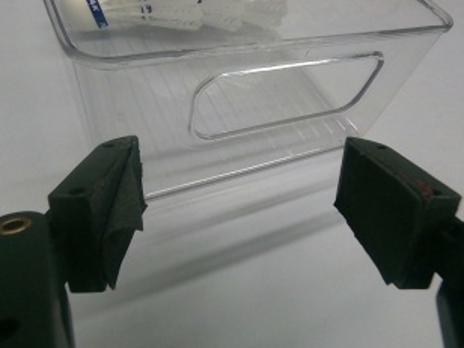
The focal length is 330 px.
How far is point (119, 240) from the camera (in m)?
0.090
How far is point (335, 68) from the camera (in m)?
0.245
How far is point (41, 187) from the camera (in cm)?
14.6
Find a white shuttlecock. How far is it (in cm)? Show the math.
Pixel: (181, 15)
Edge pixels: (70, 15), (202, 15)
Apparent span = 202 - 70 = 132 px
Actual span ~ 9.3 cm
Distance from the camera = focal length * actual span / apparent span = 330 * 9.3 / 132 = 23.3 cm
